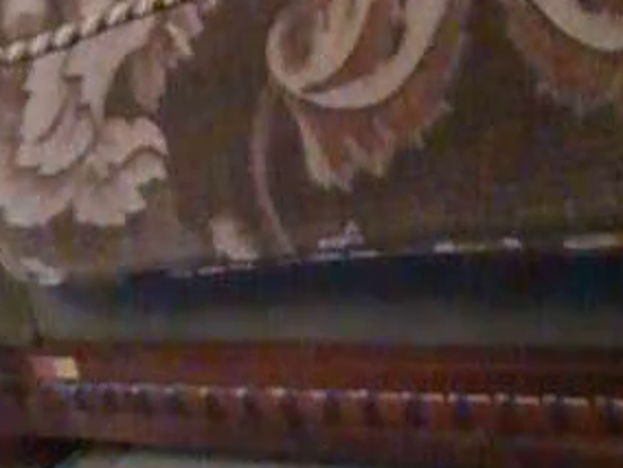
Need the farther of point x=185, y=427 and point x=229, y=194 from the camera.
point x=185, y=427
does point x=363, y=126 sit further than 30cm away from the lens
(Y/N)
Y
Which sits in front relative to the camera, point x=16, y=150 or point x=591, y=27?
point x=591, y=27
Need the farther of point x=29, y=113 and point x=29, y=346 from the camera.
point x=29, y=346
Point x=29, y=346 to point x=229, y=194, how far in cm?
roughly 36.7cm
I'm wondering how far point x=29, y=113 is from point x=591, y=27. In cm, please.
roughly 40.6cm
